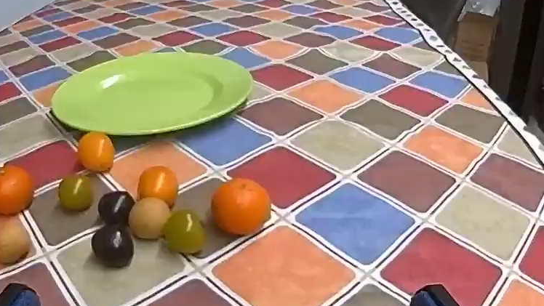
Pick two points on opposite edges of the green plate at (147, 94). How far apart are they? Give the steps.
True span ≈ 21.7 cm
Edges: (53, 98), (250, 89)
Apparent span = √((250 − 53)² + (98 − 89)²) = 197 px
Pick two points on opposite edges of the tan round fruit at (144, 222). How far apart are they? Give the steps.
True span ≈ 3.0 cm
Edges: (138, 237), (157, 196)
Apparent span = √((157 − 138)² + (237 − 196)²) = 45 px
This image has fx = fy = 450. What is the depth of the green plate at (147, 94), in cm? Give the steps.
Depth = focal length × true span ÷ apparent span = 450 × 21.7 ÷ 197 = 49.6 cm
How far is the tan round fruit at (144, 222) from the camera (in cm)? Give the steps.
Depth = focal length × true span ÷ apparent span = 450 × 3.0 ÷ 45 = 30.0 cm
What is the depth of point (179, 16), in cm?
84.2
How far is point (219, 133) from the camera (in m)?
0.43
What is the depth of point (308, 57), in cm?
61.0
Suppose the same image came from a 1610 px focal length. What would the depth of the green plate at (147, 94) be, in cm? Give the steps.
Depth = focal length × true span ÷ apparent span = 1610 × 21.7 ÷ 197 = 177.3 cm
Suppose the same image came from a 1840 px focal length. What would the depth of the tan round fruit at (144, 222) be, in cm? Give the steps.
Depth = focal length × true span ÷ apparent span = 1840 × 3.0 ÷ 45 = 122.7 cm
